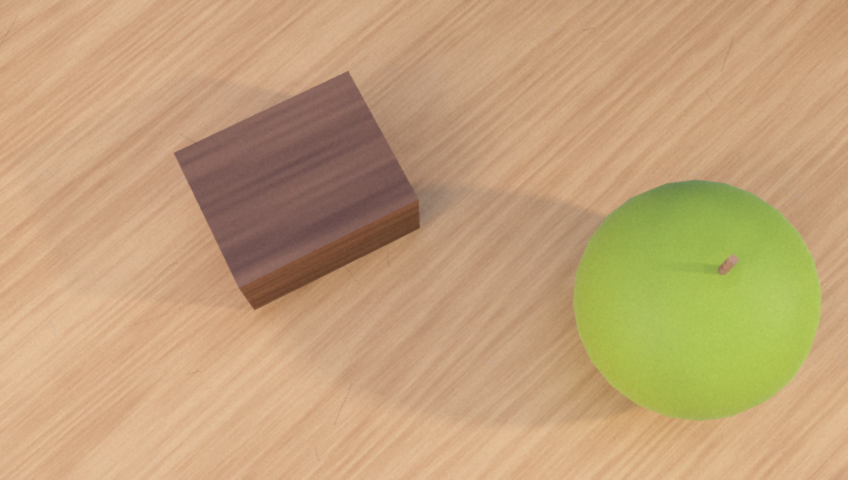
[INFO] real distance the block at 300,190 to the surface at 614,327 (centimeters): 10.1
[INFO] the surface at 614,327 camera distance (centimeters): 28.0
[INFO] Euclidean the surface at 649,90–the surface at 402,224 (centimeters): 9.7
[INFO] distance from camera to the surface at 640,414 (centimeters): 32.2
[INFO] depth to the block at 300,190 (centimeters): 31.4
